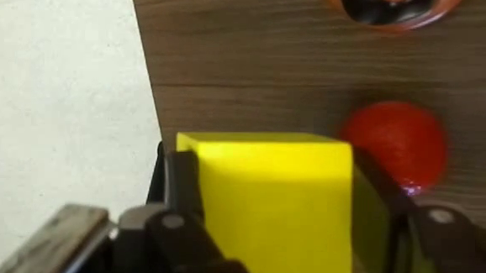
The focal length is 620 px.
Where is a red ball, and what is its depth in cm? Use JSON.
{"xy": [391, 129], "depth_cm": 24.8}
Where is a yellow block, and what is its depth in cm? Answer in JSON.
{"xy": [276, 175], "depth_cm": 15.5}
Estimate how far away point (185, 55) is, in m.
0.310
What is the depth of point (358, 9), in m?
0.238
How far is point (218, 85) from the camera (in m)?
0.309
